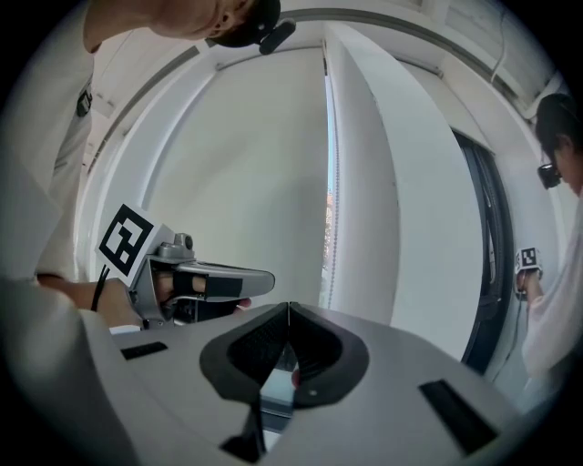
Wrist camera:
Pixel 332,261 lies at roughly 25.8 cm from the camera.
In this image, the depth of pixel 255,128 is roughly 35.0 cm.
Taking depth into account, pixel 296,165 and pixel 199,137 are 41.0 cm apart.
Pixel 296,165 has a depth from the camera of 30.7 cm.
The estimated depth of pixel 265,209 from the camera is 30.1 cm.
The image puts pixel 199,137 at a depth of 39.0 cm.
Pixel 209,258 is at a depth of 30.6 cm.
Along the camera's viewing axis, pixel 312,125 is 32.0 cm out.
